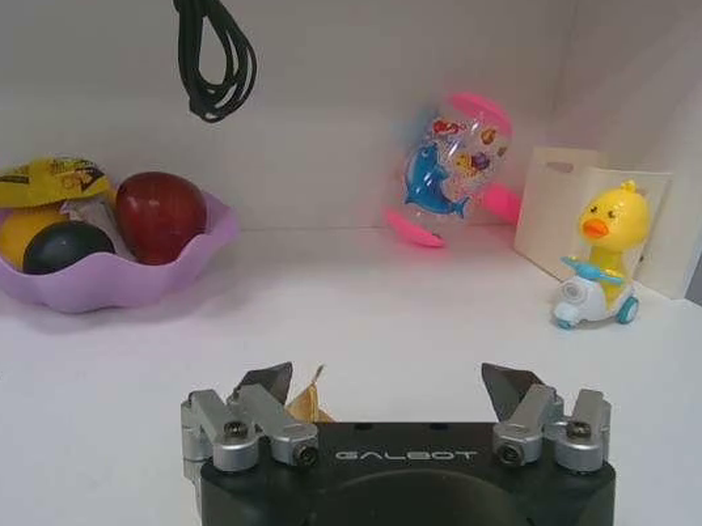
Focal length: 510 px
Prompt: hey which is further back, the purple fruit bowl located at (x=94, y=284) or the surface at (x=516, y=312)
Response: The surface at (x=516, y=312)

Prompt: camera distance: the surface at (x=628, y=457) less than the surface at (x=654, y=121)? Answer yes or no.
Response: Yes

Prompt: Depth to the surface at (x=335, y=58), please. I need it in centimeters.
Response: Around 54.1 cm

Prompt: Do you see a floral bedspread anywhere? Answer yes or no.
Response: No

